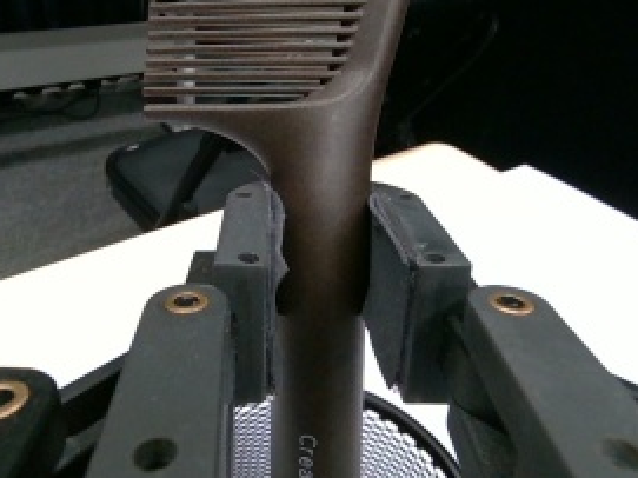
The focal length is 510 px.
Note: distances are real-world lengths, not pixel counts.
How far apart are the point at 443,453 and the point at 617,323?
26.0cm

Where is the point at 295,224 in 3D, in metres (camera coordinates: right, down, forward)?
(-0.005, -0.003, 0.097)

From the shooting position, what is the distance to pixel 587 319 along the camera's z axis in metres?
0.347

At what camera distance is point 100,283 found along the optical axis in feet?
1.086

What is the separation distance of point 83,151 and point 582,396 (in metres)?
1.716

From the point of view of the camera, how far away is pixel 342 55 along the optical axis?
94 millimetres

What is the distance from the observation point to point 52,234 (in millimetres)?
1251

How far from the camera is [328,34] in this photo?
93 mm

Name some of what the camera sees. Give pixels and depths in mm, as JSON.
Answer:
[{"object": "comb", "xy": [321, 180], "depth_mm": 95}]

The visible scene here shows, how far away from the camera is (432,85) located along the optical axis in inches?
29.88

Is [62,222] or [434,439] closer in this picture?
[434,439]

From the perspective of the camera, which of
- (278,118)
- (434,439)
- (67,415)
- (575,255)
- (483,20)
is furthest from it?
(483,20)

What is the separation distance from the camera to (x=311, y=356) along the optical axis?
3.94 inches

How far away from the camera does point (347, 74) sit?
0.094 metres

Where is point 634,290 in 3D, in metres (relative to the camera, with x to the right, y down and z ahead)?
(0.224, 0.037, 0.379)

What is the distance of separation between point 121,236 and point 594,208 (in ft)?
3.654

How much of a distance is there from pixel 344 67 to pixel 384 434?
10.8cm

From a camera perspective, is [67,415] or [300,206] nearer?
[67,415]
